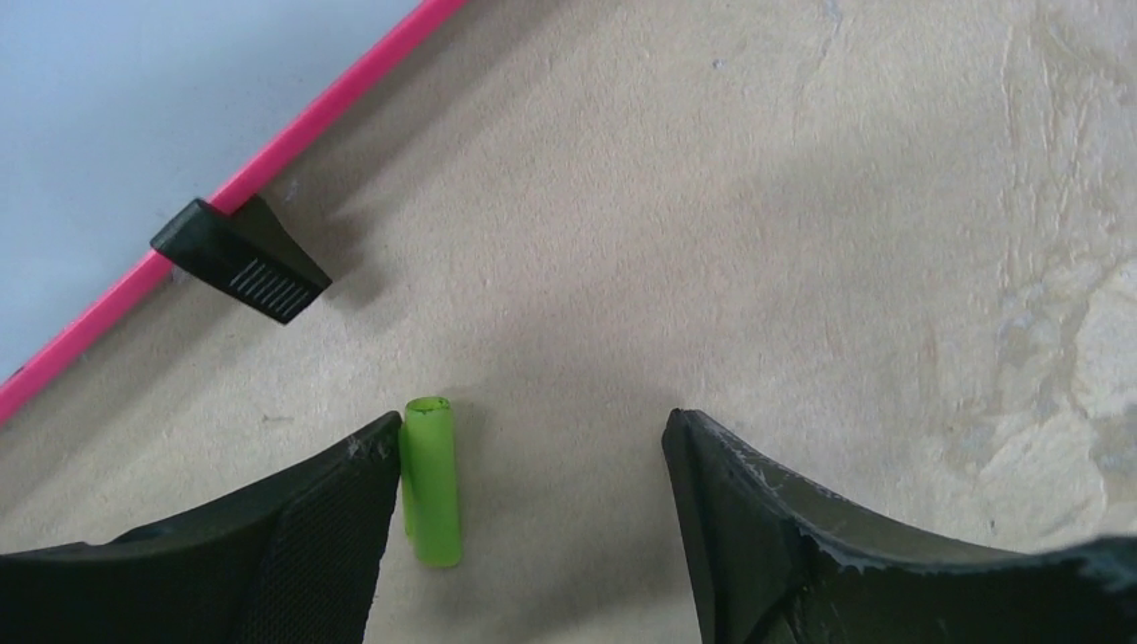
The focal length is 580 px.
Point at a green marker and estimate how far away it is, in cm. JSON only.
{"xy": [428, 423], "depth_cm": 13.9}
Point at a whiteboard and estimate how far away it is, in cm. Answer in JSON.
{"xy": [156, 87], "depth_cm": 10.2}
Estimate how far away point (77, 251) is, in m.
0.111
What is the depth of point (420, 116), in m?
0.150
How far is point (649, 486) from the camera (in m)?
0.154
